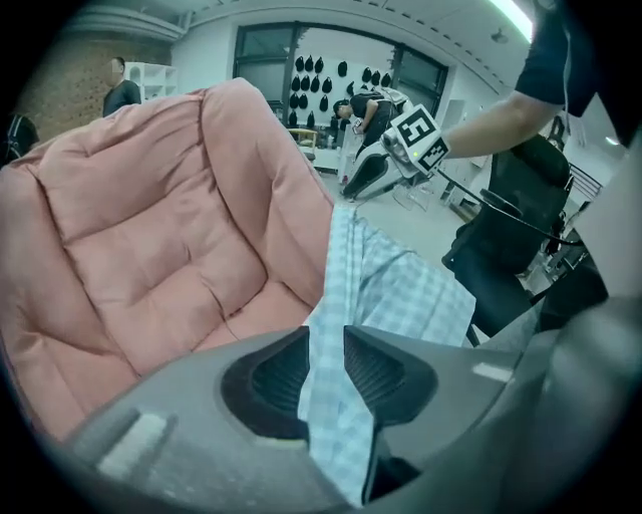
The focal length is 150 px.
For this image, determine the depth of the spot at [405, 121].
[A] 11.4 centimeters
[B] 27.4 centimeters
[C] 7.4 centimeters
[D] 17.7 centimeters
[D]
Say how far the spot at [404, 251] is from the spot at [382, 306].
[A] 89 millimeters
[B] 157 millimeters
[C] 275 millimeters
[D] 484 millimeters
[A]
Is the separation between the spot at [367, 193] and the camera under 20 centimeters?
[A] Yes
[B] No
[B]
